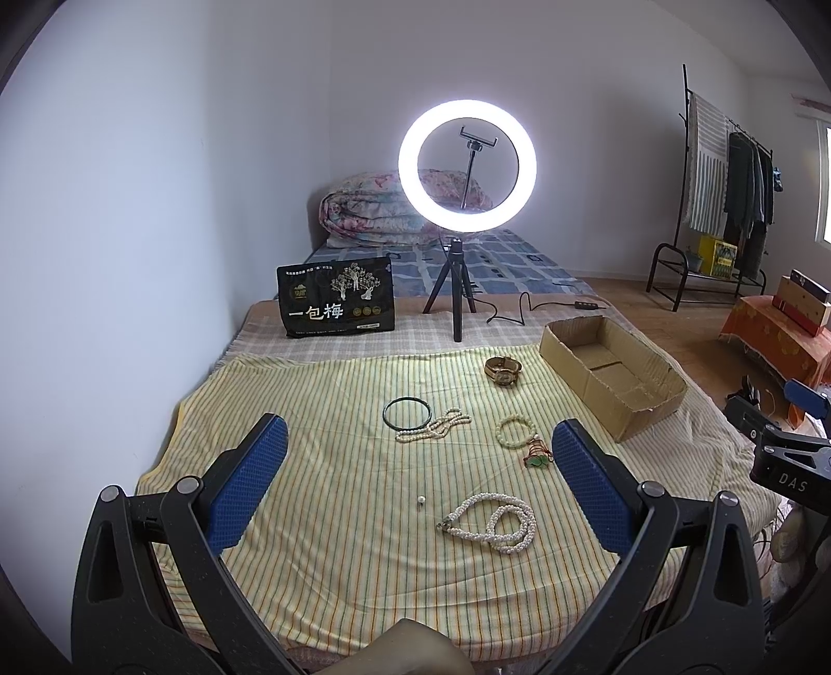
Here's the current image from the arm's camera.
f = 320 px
Okay, and how long is the black printed bag? Measure in cm.
=> 23.5 cm.
Is the tiny loose bead or is the black printed bag the farther one from the camera?
=> The black printed bag.
Distance from the gold watch at pixel (503,372) to the folded quilt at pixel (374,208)? Measure in cm.
=> 99.1 cm.
How wide does the black printed bag measure? Measure in cm.
=> 15.0 cm.
Figure out whether the gold watch or the striped yellow cloth is nearer the camera.
=> The striped yellow cloth.
which of the green-and-red charm and the folded quilt does the camera see from farther away
=> The folded quilt.
